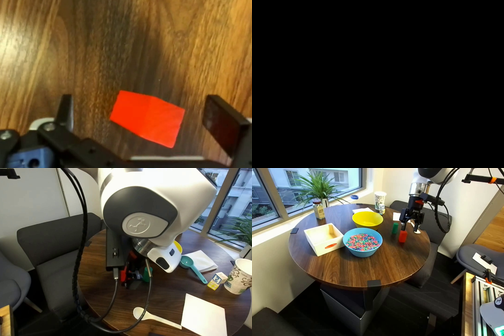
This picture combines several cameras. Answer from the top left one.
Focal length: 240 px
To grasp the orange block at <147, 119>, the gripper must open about 29 mm.
